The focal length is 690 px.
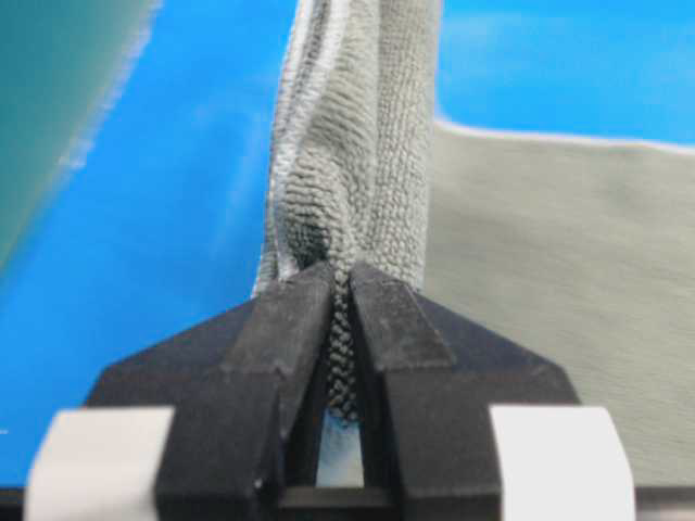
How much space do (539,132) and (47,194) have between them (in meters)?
0.28

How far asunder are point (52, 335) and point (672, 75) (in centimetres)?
36.2

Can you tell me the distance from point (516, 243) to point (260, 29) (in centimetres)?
22.4

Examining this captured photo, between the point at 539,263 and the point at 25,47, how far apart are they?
1.205 ft

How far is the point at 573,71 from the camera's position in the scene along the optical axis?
386 mm

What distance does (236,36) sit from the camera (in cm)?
44.6

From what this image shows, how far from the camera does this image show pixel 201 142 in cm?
40.9

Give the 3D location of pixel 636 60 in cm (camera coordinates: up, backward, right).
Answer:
(10.9, -38.3, 16.8)

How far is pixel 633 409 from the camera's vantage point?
0.29m

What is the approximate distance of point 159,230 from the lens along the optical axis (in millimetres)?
386

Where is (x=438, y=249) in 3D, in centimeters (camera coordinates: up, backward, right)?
(0.3, -33.7, 5.0)

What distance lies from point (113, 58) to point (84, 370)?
0.719 ft

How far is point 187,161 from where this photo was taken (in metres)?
0.41

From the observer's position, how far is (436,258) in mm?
334

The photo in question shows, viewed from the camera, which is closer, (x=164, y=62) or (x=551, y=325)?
(x=551, y=325)

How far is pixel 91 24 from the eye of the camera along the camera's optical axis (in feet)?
1.56

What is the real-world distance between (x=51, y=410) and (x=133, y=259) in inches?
3.49

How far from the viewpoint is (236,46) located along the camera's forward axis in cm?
44.1

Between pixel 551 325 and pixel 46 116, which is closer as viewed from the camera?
pixel 551 325

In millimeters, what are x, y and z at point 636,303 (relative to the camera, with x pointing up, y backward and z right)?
(-21, -310, 136)
